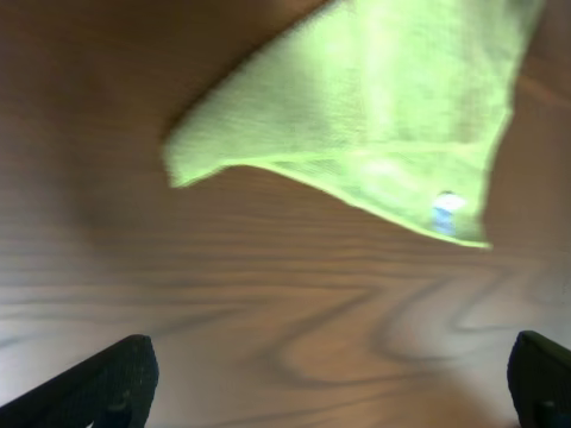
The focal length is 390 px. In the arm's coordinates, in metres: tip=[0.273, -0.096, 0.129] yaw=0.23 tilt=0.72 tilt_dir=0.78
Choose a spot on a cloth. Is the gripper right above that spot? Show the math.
Cloth: pixel (363, 107)
Where the gripper would land: (166, 255)
Error right in the image ~ 0.133 m
Error up in the image ~ 0.090 m
Image right, in the arm's axes = (cos(yaw), sin(yaw)) = (cos(0.23), sin(0.23)) = (0.974, 0.228)
Image up, in the arm's axes = (-sin(yaw), cos(yaw)) = (-0.228, 0.974)
Move = error right * image right + error up * image up = 0.133 * (0.974, 0.228) + 0.090 * (-0.228, 0.974) = (0.109, 0.118) m
New position = tip + move = (0.273, -0.096) + (0.109, 0.118) = (0.382, 0.022) m
Length of the move = sqrt(0.109**2 + 0.118**2) = 0.161 m
Lined up (within 0.02 m)? 0.161 >= 0.02, so no
